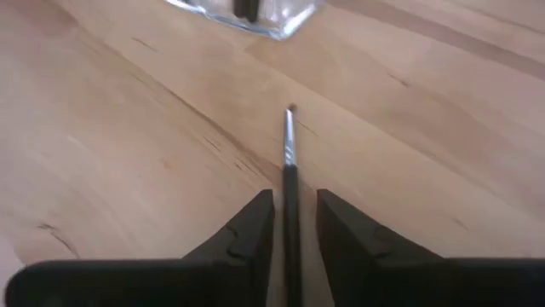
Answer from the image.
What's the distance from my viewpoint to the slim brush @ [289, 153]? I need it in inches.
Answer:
4.5 in
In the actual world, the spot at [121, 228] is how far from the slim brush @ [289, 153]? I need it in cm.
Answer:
6.9 cm
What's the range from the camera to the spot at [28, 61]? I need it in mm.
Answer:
143 mm
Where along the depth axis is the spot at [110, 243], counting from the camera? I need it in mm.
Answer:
99 mm
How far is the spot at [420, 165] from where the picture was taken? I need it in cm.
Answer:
11.1 cm
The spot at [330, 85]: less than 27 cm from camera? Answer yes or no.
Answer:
yes
